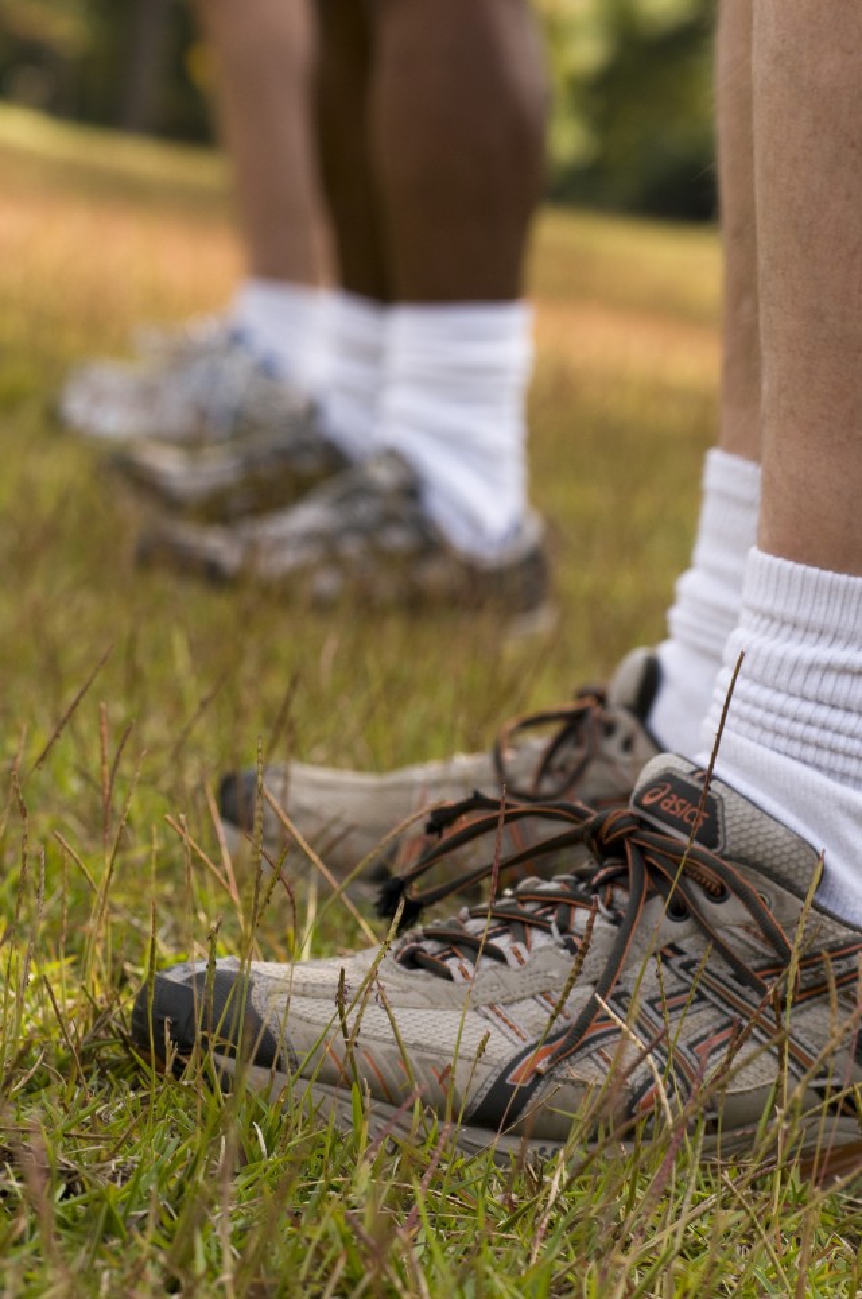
Judging from the image, the asics running shoe near (361, 550) is about 0.26 m long.
From the image, the width of the asics running shoe near (361, 550) is estimated at 0.09 m.
Of the shoe lace near (574, 899) and the white crew sock near (706, 600), the one with the larger depth is the white crew sock.
